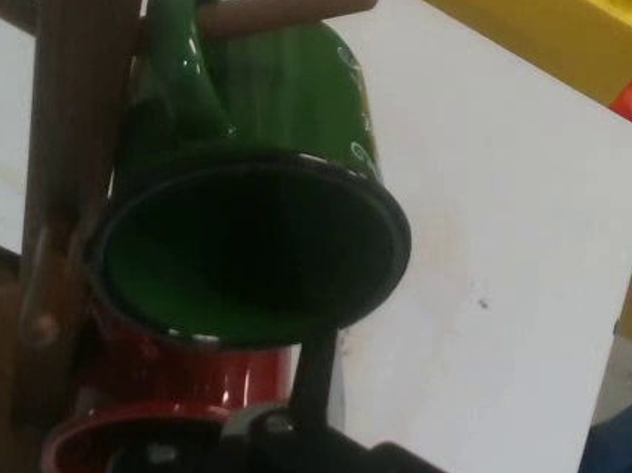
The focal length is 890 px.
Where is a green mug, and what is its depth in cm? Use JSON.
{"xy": [252, 231], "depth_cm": 30.1}
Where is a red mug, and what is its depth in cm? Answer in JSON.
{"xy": [144, 386], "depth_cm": 32.3}
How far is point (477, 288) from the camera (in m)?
0.562
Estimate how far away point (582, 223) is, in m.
0.624
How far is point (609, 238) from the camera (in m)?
0.625
